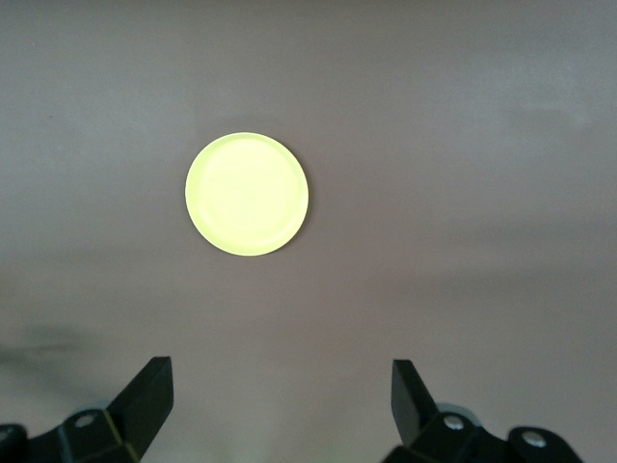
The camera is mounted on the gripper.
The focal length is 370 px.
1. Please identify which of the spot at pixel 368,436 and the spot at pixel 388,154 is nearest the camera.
The spot at pixel 388,154
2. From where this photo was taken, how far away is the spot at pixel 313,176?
About 570 mm
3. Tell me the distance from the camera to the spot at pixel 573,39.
About 523 mm
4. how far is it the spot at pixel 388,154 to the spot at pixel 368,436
About 486 mm
